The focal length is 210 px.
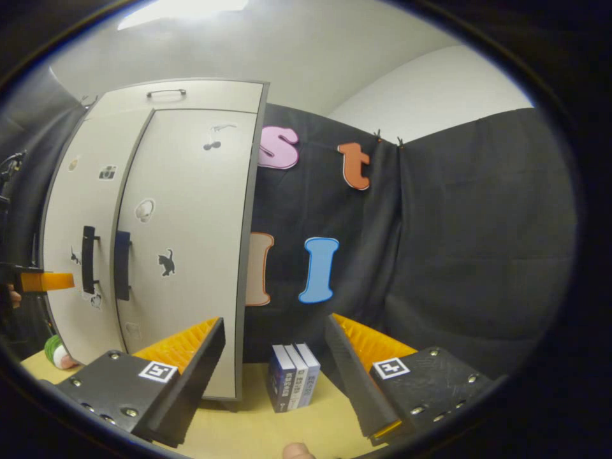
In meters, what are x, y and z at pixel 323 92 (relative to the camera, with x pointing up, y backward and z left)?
(1.533, -1.619, -0.243)

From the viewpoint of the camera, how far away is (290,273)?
0.757 m

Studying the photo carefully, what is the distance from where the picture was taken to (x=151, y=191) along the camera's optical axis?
11.67 inches

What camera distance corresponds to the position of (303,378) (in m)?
0.402

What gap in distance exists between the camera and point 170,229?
0.306 meters

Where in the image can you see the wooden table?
(253,433)

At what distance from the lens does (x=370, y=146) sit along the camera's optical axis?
932 mm

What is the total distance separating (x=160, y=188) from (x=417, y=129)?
130.5cm

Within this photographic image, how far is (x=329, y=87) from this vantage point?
1.518 m

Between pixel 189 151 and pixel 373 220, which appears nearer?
pixel 189 151

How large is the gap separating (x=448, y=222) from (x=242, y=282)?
2.600 ft

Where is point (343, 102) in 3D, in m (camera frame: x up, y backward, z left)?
(1.481, -1.730, -0.455)

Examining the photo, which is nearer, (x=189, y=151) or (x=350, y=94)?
(x=189, y=151)

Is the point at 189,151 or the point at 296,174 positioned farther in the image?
the point at 296,174

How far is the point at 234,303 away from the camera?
0.336 m

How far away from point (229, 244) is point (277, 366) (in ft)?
1.291

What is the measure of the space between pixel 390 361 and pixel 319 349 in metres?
0.907

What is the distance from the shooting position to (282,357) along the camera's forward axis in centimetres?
44.8
